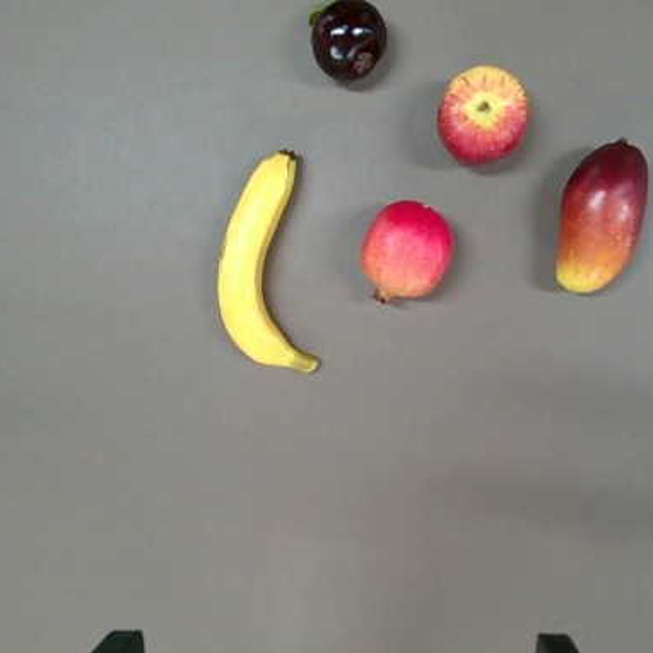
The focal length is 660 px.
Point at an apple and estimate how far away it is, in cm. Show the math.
Pixel: (484, 110)
Edges: (438, 115), (529, 115)
Apparent size = 529 - 438 = 91 px
Real size ≈ 7.0 cm
Depth = focal length × real size / apparent size = 660 × 7.0 / 91 = 50.8 cm
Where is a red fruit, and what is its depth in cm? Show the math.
Pixel: (407, 243)
Edges: (397, 203), (417, 297)
Apparent size = √((417 - 397)² + (297 - 203)²) = 96 px
Real size ≈ 7.6 cm
Depth = focal length × real size / apparent size = 660 × 7.6 / 96 = 52.2 cm
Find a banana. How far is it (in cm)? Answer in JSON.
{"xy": [252, 329], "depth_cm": 58.6}
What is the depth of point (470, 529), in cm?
64.7
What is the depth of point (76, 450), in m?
0.66
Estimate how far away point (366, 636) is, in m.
0.68
